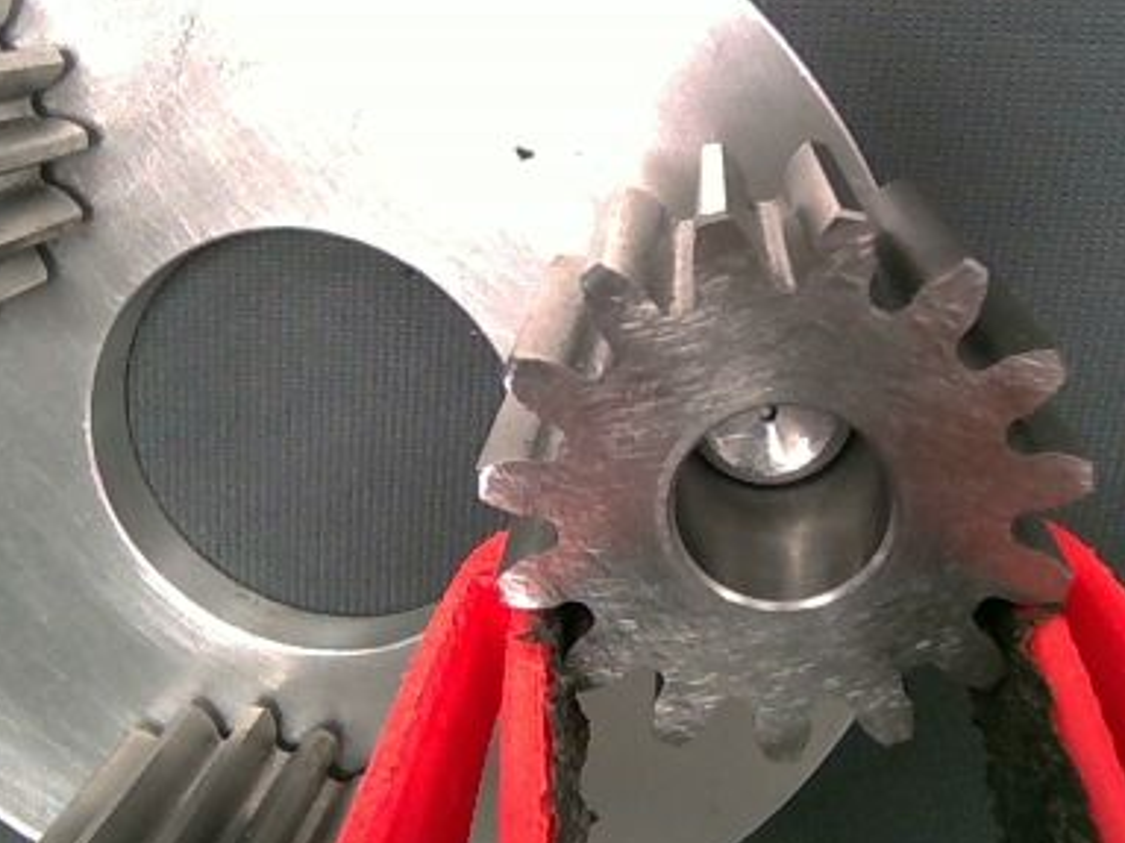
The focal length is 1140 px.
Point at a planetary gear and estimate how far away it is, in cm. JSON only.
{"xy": [753, 453], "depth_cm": 8.7}
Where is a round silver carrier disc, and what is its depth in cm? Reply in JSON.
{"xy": [327, 13], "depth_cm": 11.4}
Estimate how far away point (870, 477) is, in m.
0.079
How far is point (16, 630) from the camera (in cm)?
13.6
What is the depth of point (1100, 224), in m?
0.120
